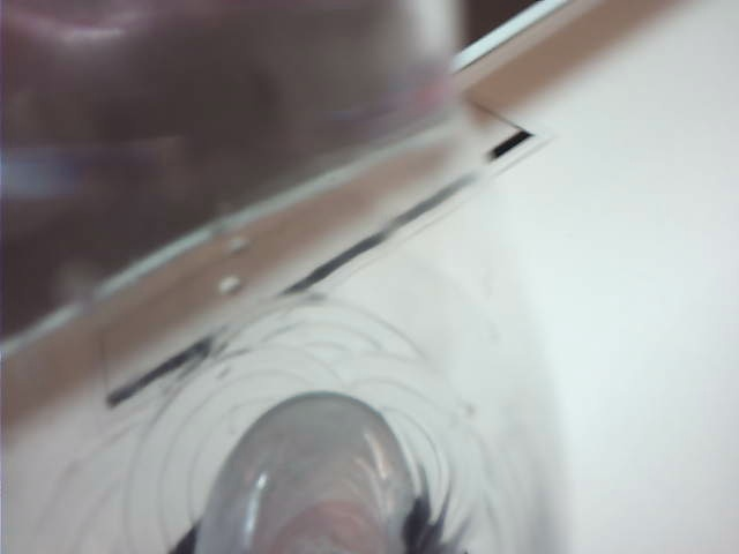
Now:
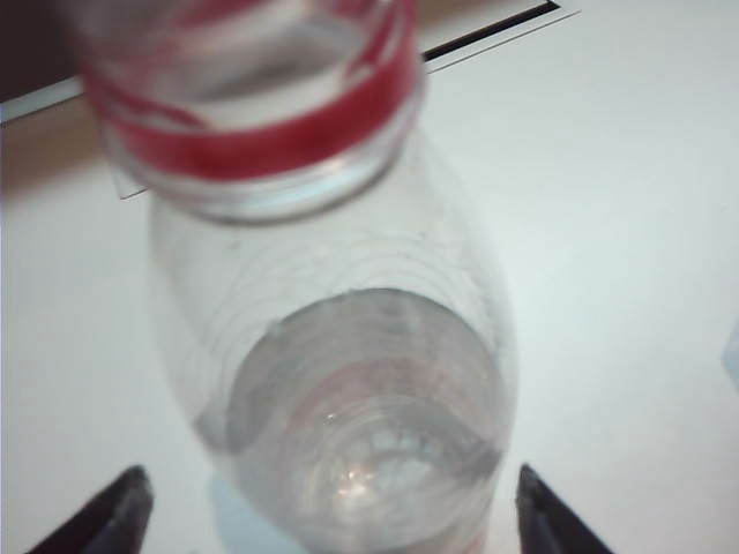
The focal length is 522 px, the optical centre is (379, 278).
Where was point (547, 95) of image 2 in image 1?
[522, 260]
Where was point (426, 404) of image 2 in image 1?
out of view
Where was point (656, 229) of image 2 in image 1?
[656, 457]
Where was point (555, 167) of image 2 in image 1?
[530, 365]
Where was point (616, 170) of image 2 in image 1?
[602, 364]
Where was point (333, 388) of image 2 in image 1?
out of view
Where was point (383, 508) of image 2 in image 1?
out of view
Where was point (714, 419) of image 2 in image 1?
out of view
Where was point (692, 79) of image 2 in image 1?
[697, 217]
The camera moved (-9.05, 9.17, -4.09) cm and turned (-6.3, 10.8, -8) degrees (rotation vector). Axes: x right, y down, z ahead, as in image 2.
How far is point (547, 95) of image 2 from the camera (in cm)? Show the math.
Match in image 1: (522, 260)
Lens distortion: small
Corrected for the turn = (522, 260) rotated by (6.3, -10.8, 8) degrees = (426, 217)
Shift in y = 217 - 95 = 122 px
Pixels from centre = 217 - 278 = -61 px
Depth = (focal length * move down - pixels from centre * move ahead) / shift = (522 * 9.17 - (-61) * (-4.09)) / 122 = (4786.74 - 249.49) / 122 = 4537.25 / 122 = 37.2 cm
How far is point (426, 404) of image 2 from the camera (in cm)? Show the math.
Match in image 1: out of view, so can't triangulate
Depth by eye: about 24.5 cm
